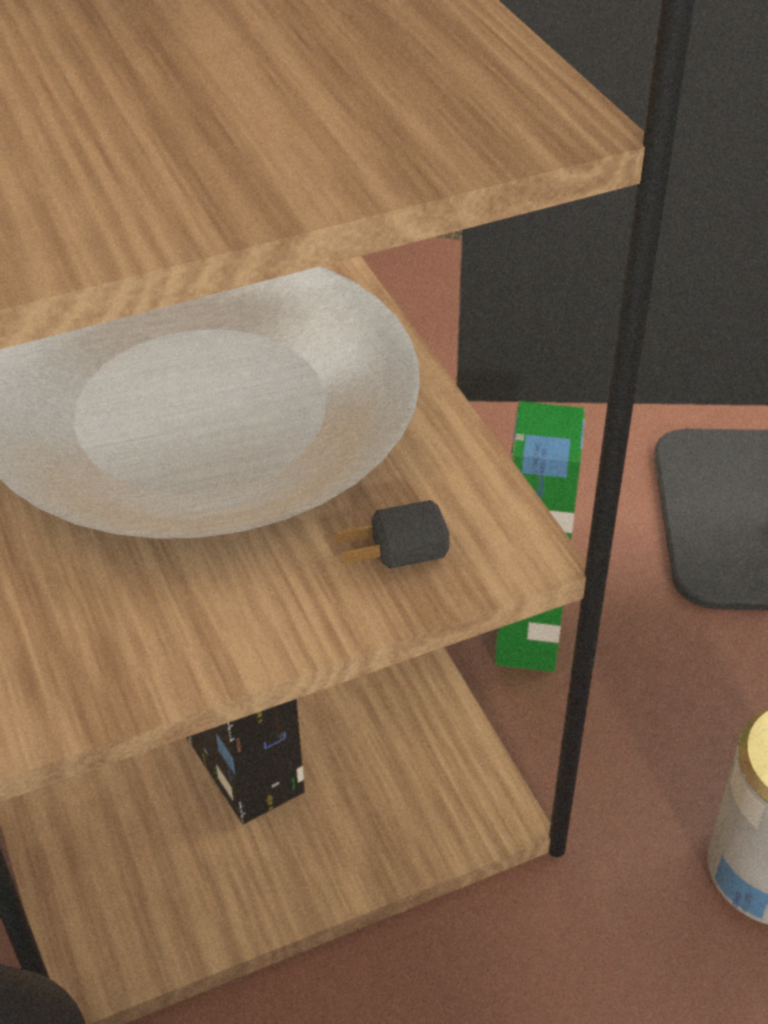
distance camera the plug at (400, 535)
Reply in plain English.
From the lens, the plug at (400, 535) is about 62.2 cm away.

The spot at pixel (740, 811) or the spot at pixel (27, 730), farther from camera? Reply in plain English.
From the camera's viewpoint, the farther of the spot at pixel (740, 811) and the spot at pixel (27, 730) is the spot at pixel (740, 811).

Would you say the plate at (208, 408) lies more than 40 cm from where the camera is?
yep

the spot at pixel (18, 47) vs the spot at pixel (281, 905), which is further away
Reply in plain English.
Looking at the spot at pixel (18, 47) and the spot at pixel (281, 905), the one further back is the spot at pixel (281, 905).

